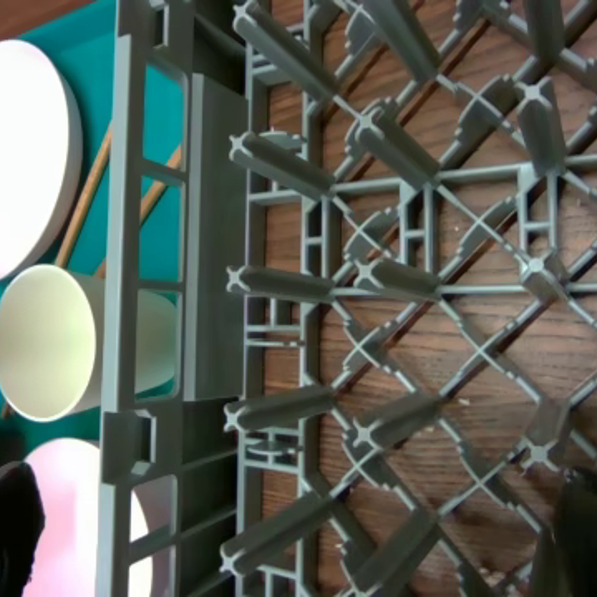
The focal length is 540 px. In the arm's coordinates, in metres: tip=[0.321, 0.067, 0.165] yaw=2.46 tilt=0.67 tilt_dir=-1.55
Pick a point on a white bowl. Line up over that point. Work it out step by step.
White bowl: at (4, 151)
Spot straight below the gripper: (468, 395)
Gap right in the picture: about -0.358 m
Gap up in the picture: about 0.171 m
Picture right, in the arm's axes = (cos(yaw), sin(yaw)) = (cos(2.46), sin(2.46)) = (-0.777, 0.630)
Picture up, in the arm's axes = (-sin(yaw), cos(yaw)) = (-0.630, -0.777)
Move = gap right * picture right + gap up * picture up = -0.358 * (-0.777, 0.630) + 0.171 * (-0.630, -0.777) = (0.170, -0.358) m
Goal = tip + move = (0.321, 0.067) + (0.170, -0.358) = (0.491, -0.291) m
Distance to move = sqrt(0.170^2 + (-0.358)^2) = 0.396 m
Lined up to begin with (within 0.02 m)? 0.396 >= 0.02, so no
